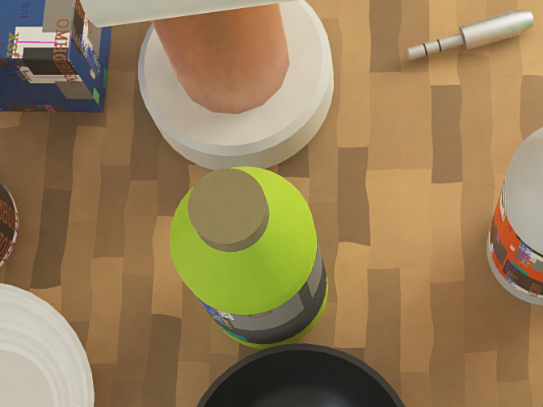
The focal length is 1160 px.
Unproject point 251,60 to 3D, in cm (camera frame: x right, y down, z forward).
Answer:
(-0.9, -6.4, 52.2)

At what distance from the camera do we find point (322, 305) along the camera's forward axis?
1.845 ft

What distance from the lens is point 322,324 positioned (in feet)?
1.883

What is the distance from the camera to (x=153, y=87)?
0.581 m

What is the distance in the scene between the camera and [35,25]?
1.828ft

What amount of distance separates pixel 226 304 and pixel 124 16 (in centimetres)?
12.3

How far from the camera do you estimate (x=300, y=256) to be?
18.60 inches

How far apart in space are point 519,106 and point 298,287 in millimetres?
181

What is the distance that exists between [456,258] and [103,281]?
17.9 cm

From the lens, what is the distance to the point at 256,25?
498 millimetres

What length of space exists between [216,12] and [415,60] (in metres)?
0.172

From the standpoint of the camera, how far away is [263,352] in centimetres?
53.4

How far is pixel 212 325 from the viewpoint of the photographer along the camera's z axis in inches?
22.81

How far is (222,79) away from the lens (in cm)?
53.0

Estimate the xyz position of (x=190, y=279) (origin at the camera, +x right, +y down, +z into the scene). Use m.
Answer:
(-0.033, 0.031, 0.476)

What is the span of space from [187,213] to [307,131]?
129 millimetres

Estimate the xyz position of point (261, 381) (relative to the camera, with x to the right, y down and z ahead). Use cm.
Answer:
(-0.5, 8.5, 55.0)
